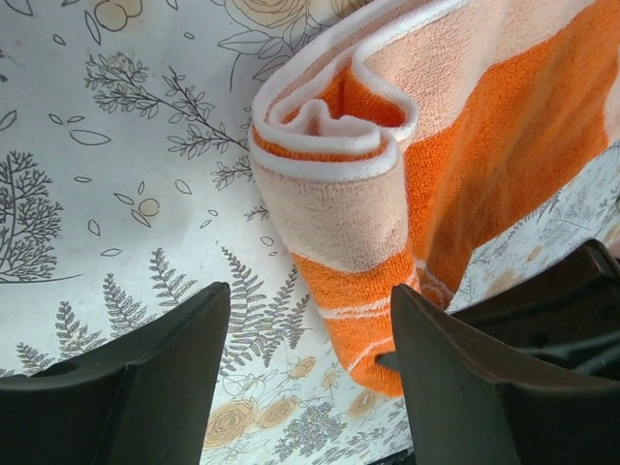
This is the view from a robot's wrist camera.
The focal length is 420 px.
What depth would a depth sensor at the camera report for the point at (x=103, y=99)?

roughly 12.6 centimeters

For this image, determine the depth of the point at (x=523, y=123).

roughly 24.3 centimeters

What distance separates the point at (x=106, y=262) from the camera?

roughly 15.3 centimeters

